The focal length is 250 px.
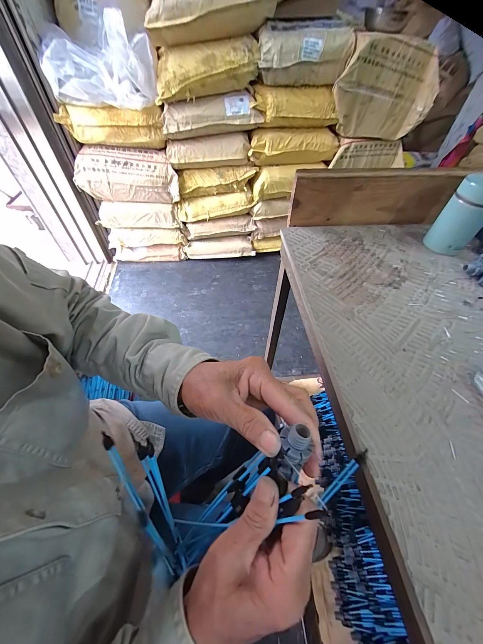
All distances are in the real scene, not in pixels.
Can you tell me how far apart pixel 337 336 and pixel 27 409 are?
1.061 feet

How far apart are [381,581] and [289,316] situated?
3.192ft

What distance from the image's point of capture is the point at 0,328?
0.172 meters

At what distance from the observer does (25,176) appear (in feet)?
3.700

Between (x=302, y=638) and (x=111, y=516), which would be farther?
(x=302, y=638)

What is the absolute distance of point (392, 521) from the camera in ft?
0.708

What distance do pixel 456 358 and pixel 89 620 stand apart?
0.491 m

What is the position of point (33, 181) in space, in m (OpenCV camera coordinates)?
(-0.951, -0.643, 1.150)

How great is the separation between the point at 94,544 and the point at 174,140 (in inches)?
54.21

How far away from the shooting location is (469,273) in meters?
0.411

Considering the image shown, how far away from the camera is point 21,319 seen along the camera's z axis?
0.196 metres

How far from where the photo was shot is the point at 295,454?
0.549ft

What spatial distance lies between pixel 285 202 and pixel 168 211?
628 mm

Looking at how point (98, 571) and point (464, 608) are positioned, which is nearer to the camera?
point (464, 608)

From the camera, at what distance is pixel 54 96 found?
95.5cm

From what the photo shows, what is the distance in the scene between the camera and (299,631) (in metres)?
0.640

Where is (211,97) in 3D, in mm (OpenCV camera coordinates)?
(-126, -938, 1048)

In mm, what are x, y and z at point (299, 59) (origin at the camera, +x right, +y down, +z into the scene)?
(234, -1059, 1014)

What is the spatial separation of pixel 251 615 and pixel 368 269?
0.430 m

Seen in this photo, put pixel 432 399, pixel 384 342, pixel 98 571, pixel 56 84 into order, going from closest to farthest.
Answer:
pixel 98 571
pixel 432 399
pixel 384 342
pixel 56 84

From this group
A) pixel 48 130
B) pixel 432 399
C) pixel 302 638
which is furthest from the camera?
pixel 48 130

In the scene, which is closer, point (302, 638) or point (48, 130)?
point (302, 638)

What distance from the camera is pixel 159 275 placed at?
150.3 cm
